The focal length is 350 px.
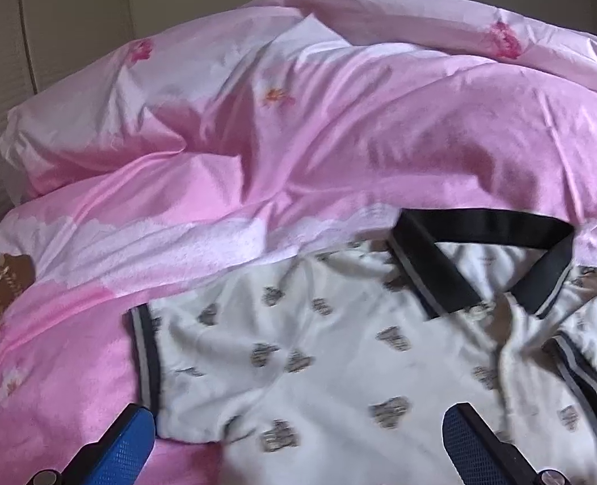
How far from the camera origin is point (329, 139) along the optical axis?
0.427 meters

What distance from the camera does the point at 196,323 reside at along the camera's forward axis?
253 mm

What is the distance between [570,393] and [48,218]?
610mm

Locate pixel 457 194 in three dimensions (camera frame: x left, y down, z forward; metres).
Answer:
(-0.159, -0.054, 0.327)

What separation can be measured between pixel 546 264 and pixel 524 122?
19.8cm

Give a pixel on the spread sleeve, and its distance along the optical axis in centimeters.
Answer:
(201, 370), 21.4 centimeters

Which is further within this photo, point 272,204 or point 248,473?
point 272,204

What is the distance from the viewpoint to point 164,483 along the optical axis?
0.148 meters

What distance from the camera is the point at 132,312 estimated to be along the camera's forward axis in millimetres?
253

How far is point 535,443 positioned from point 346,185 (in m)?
0.317

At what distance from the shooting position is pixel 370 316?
239 millimetres

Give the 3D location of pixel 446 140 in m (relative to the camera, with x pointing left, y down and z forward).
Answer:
(-0.165, -0.121, 0.363)

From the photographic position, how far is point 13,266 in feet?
1.062

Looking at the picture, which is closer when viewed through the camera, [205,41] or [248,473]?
[248,473]

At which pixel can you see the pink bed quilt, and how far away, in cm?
[360,138], 41.2 cm

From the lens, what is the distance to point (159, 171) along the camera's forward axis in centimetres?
45.2

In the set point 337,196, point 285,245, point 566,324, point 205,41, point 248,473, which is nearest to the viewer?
point 248,473

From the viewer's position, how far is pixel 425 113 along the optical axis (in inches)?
15.12

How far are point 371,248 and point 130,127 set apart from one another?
0.418m
